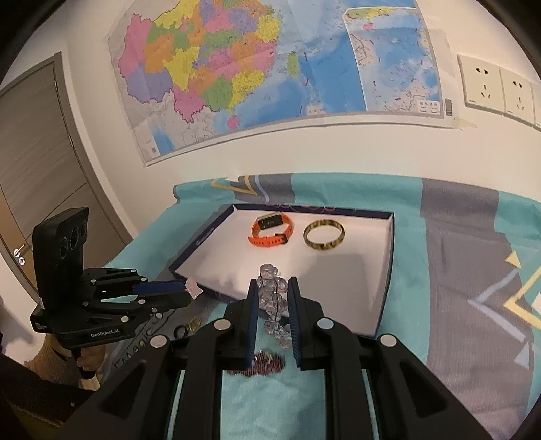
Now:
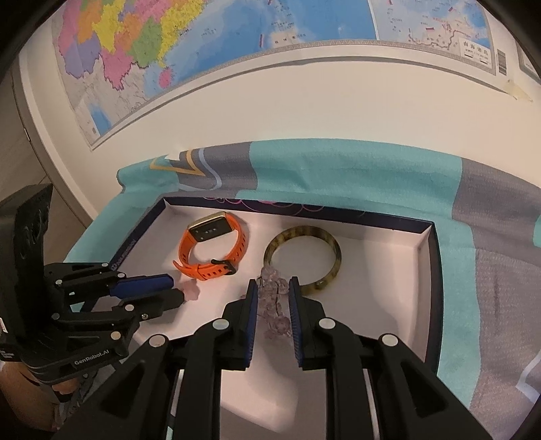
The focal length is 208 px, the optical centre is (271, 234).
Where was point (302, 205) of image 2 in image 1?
[324, 207]
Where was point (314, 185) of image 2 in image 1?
[331, 201]
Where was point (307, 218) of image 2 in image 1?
[326, 214]
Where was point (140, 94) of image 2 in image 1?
[209, 129]
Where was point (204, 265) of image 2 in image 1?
[269, 236]
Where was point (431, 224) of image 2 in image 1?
[392, 213]
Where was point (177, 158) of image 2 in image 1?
[236, 180]
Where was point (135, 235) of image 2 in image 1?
[213, 225]
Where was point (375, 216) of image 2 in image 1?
[361, 211]
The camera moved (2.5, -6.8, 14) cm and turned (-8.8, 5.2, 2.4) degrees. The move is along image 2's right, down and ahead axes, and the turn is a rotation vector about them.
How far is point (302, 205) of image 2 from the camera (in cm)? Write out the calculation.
Same point in image 1: (324, 207)
Lens distortion: small
Without the rotation = (324, 207) rotated by (8.8, -5.2, -2.4) degrees = (304, 173)
Disparity in y = 173 - 205 = -32 px
Pixels from centre = 173 - 234 = -61 px
Depth = (focal length * move down - pixels from centre * move ahead) / disparity = (208 * (-6.8) - (-61) * 14) / (-32) = (-1414.4 - (-854)) / (-32) = -560.4 / (-32) = 17.5 cm
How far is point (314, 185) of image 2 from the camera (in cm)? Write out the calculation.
Same point in image 1: (331, 201)
Lens distortion: small
Without the rotation = (331, 201) rotated by (8.8, -5.2, -2.4) degrees = (311, 166)
Disparity in y = 166 - 185 = -19 px
Pixels from centre = 166 - 234 = -68 px
Depth = (focal length * move down - pixels from centre * move ahead) / disparity = (208 * (-6.8) - (-68) * 14) / (-19) = (-1414.4 - (-952)) / (-19) = -462.4 / (-19) = 24.3 cm
